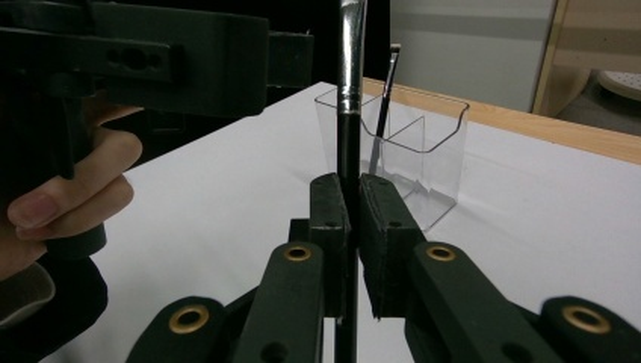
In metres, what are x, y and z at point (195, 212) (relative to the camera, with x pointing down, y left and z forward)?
(0.036, 0.140, 0.371)

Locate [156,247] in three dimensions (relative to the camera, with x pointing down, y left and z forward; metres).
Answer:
(0.068, 0.167, 0.334)

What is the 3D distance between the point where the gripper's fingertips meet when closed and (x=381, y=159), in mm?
176

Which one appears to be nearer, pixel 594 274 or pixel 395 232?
pixel 395 232

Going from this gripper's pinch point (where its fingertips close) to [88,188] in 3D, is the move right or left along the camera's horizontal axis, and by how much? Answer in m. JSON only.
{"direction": "left", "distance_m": 0.120}

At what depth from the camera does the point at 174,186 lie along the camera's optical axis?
42.1 centimetres

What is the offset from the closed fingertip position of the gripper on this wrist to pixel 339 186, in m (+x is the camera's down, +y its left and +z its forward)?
(-0.005, 0.004, -0.028)

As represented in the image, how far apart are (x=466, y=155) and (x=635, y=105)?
5.579ft

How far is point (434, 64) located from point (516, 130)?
3.964 ft

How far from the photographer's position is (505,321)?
0.165 ft

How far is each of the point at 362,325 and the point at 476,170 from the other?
214mm

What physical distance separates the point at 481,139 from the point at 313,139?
21.5cm

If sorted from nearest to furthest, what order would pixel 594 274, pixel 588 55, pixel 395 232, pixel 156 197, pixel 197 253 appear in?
pixel 395 232 < pixel 594 274 < pixel 197 253 < pixel 156 197 < pixel 588 55

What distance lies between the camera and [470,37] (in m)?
1.348

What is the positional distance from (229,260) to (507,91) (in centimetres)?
143.9

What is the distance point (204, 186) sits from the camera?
41.0 cm

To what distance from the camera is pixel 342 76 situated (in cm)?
8.7

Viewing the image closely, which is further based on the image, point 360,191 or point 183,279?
point 183,279

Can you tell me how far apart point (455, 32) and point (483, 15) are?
0.397ft

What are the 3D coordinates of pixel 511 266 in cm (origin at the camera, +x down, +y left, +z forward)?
(6.6, -14.7, 25.1)

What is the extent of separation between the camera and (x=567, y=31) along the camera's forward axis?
45.07 inches

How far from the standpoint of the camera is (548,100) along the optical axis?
1345mm

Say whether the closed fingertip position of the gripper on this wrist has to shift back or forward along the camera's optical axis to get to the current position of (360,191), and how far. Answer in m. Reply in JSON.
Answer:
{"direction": "back", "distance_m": 0.028}

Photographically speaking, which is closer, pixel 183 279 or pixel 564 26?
pixel 183 279

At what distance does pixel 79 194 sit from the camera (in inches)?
6.04

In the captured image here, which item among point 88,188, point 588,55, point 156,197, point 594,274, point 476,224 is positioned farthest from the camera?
point 588,55

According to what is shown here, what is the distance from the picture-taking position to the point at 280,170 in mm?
415
